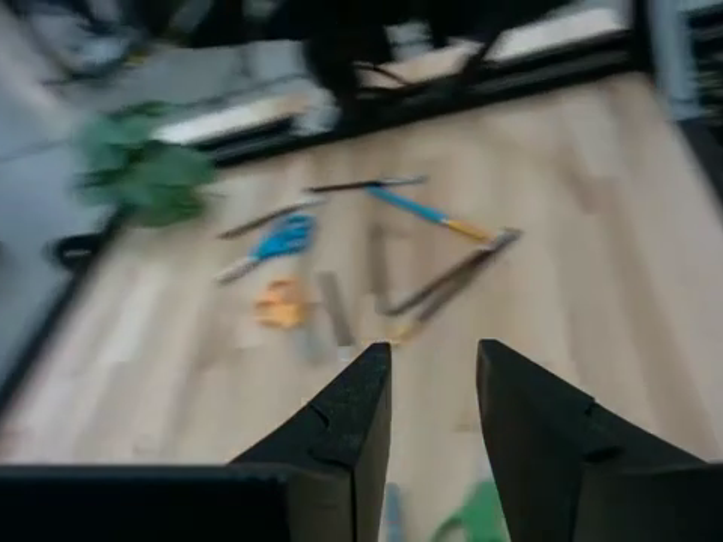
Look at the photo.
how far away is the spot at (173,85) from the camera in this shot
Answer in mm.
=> It's roughly 3566 millimetres from the lens.
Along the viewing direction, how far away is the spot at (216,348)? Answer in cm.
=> 49.9 centimetres.
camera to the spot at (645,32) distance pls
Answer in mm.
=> Depth: 513 millimetres.
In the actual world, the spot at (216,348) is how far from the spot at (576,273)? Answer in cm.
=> Around 35.0 centimetres.
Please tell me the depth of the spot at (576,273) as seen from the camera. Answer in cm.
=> Roughly 40.6 centimetres.
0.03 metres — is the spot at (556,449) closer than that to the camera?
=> no
